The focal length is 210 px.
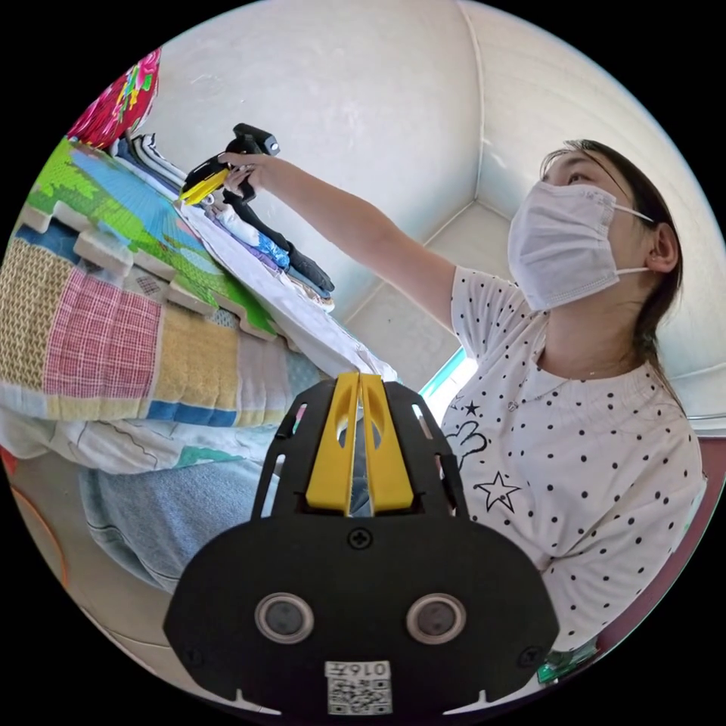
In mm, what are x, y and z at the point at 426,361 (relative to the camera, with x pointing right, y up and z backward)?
(592, 85, -2025)

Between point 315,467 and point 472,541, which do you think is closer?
point 472,541

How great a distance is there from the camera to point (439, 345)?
1.995 m

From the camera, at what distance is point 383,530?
4.7cm

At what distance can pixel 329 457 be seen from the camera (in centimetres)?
7.3

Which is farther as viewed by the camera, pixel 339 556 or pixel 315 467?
pixel 315 467

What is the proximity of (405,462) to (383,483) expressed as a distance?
12 millimetres

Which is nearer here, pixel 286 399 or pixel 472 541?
pixel 472 541

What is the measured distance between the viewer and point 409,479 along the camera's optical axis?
67mm

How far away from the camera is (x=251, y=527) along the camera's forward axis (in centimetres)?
4.5

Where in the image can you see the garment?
(265, 279)

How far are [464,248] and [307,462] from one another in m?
2.627

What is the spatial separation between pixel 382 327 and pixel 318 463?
218.3cm

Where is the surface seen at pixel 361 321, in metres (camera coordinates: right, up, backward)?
(-0.046, 0.528, -2.273)

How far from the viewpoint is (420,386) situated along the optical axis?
199.6 cm

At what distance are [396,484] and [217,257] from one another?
0.351m

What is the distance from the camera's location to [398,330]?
83.95 inches

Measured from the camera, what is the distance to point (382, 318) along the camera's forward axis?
2201 millimetres
